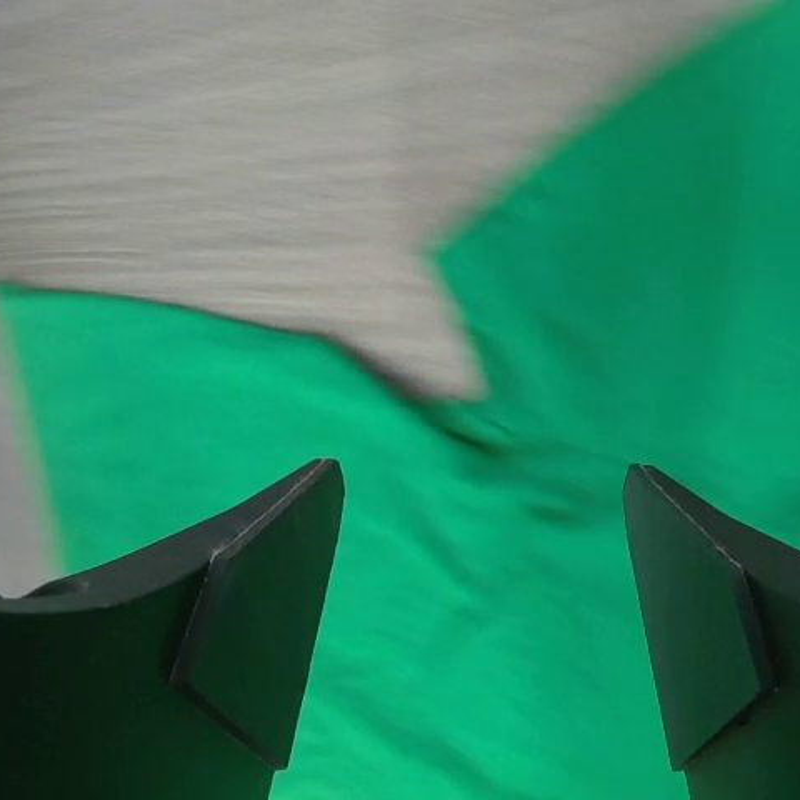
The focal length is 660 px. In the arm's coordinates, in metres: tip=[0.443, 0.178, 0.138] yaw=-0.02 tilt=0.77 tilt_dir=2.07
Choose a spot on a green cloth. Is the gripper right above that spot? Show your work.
Green cloth: pixel (730, 292)
Where the gripper would land: (618, 383)
Offset right in the image ≈ 0.038 m
Offset up in the image ≈ 0.036 m
Image right, in the arm's axes = (cos(yaw), sin(yaw)) = (cos(-0.02), sin(-0.02)) = (1.000, -0.020)
Image up, in the arm's axes = (-sin(yaw), cos(yaw)) = (0.020, 1.000)
Move = offset right · image right + offset up · image up = 0.038 · (1.000, -0.020) + 0.036 · (0.020, 1.000) = (0.039, 0.035) m
Target = tip + move = (0.443, 0.178) + (0.039, 0.035) = (0.482, 0.213) m
Distance to move = √(0.039² + 0.035²) = 0.052 m
Lined up (within 0.02 m)? 0.052 ≥ 0.02, so no
